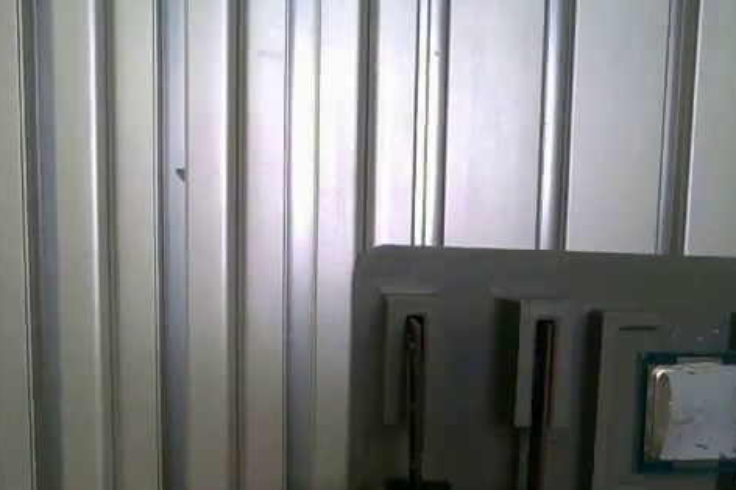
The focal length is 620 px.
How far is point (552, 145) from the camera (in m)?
0.19
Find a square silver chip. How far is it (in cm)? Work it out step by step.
Position in the image: (697, 417)
Endpoints: (695, 463), (699, 360)
Size in the image = sqrt((699 - 695)^2 + (463 - 360)^2) = 103 px
Physical size ≈ 3.1 cm
Depth = focal length * physical size / size in the image = 620 * 3.1 / 103 = 18.7 cm
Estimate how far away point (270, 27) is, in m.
0.18
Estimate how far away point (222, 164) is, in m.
0.19
